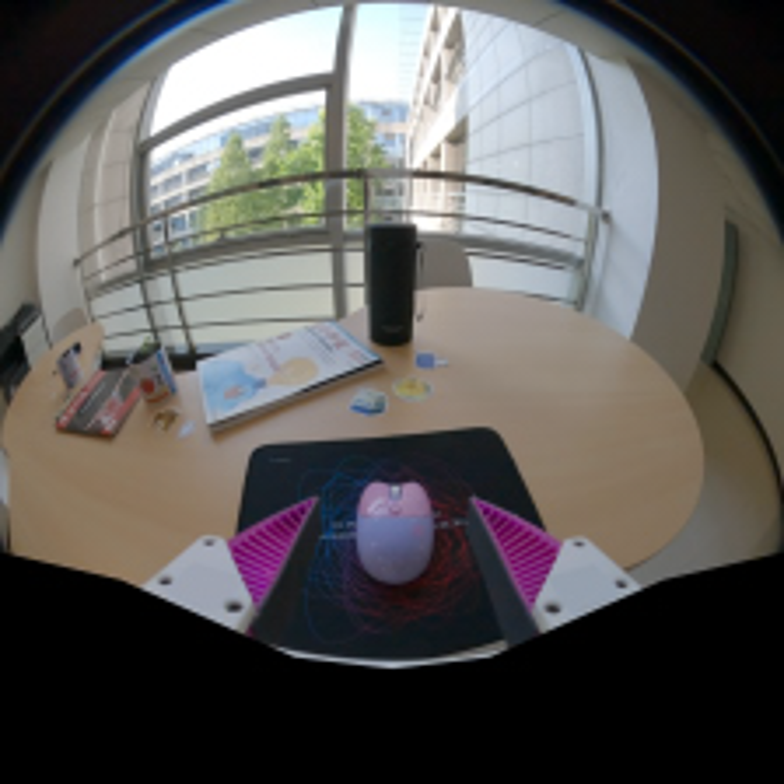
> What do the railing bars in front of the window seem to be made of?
metal
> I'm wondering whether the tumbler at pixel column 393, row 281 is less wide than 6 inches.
Yes
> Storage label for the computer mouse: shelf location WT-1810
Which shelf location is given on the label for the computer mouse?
WT-1810
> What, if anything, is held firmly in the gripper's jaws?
nothing
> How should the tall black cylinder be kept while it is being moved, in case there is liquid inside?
upright
